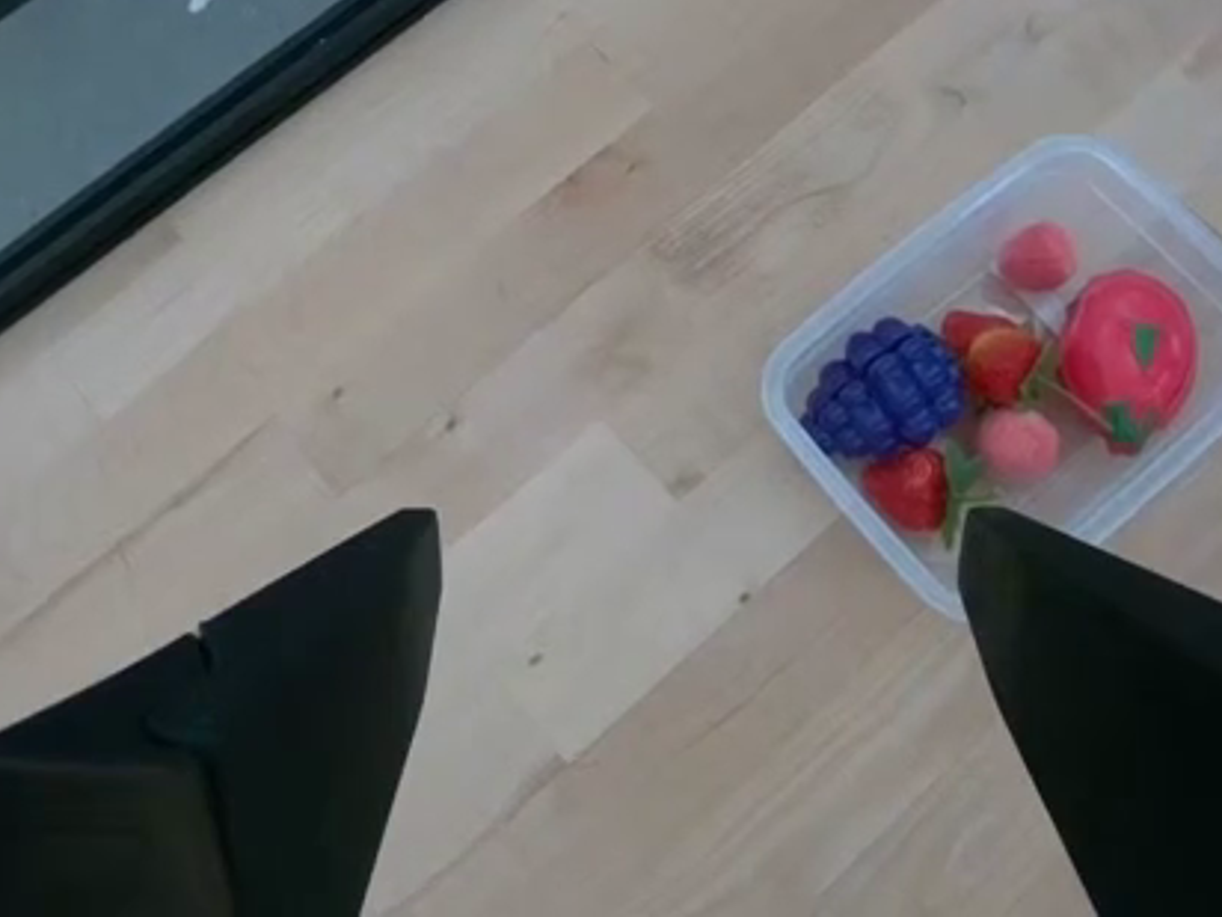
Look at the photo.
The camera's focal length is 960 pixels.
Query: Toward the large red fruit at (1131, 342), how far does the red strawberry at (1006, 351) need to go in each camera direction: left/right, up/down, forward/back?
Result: Right 4.3 cm, up 0.3 cm and back 0.7 cm
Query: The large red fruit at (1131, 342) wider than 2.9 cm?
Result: Yes
